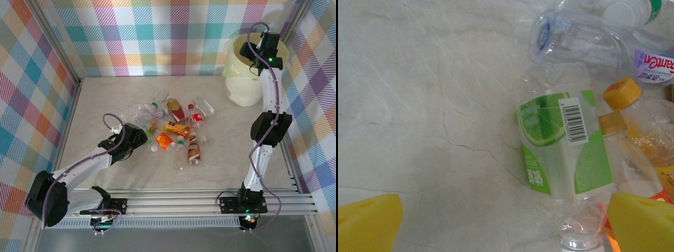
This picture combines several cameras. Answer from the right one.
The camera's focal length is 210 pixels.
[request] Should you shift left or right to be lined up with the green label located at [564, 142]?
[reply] Hmm, right.
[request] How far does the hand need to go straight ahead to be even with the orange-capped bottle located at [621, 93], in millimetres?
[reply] Approximately 115 mm.
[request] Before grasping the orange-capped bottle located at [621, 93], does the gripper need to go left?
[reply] nope
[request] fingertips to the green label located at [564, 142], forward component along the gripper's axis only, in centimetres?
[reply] 5.6 cm ahead.
